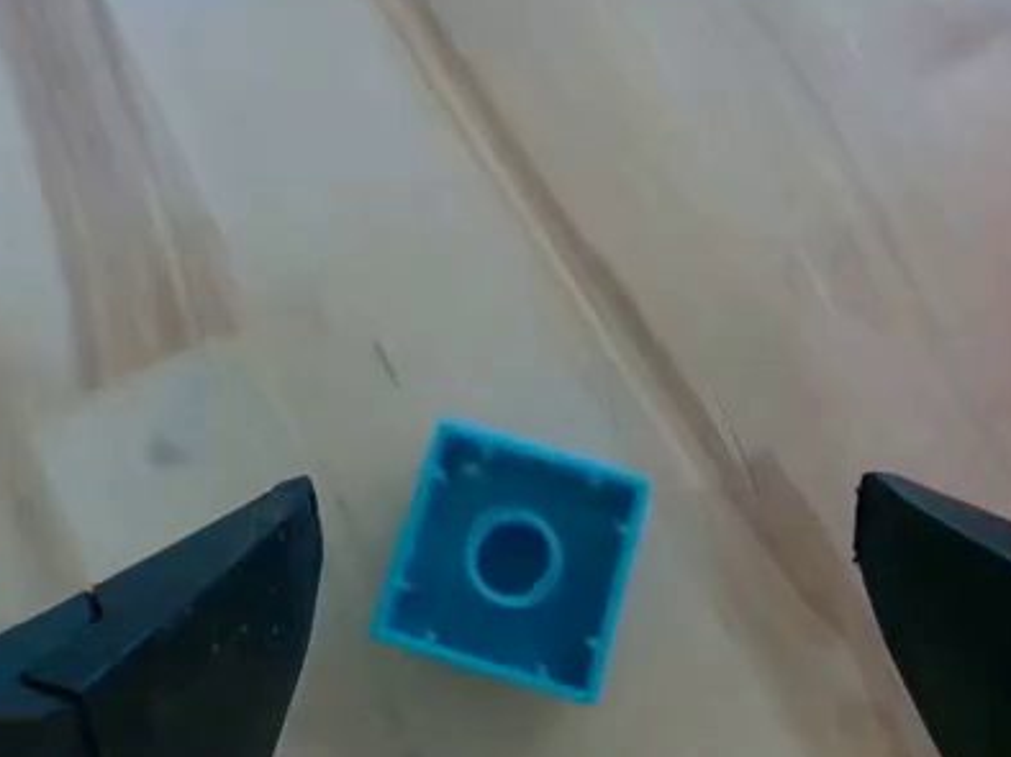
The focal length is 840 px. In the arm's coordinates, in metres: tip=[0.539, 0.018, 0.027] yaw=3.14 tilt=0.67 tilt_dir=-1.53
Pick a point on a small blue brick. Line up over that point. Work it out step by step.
Small blue brick: pixel (511, 563)
Going straight down, the gripper lands at: (606, 538)
Offset right in the image ≈ -0.014 m
Offset up in the image ≈ -0.004 m
Image right, in the arm's axes = (cos(yaw), sin(yaw)) = (cos(3.14), sin(3.14)) = (-1.000, 0.002)
Image up, in the arm's axes = (-sin(yaw), cos(yaw)) = (-0.002, -1.000)
Move = offset right * image right + offset up * image up = -0.014 * (-1.000, 0.002) + (-0.004) * (-0.002, -1.000) = (0.014, 0.004) m
Target = tip + move = (0.539, 0.018) + (0.014, 0.004) = (0.553, 0.022) m
Length of the move = sqrt(0.014^2 + 0.004^2) = 0.015 m
Lined up before moving (within 0.02 m)? 0.015 < 0.02, so yes
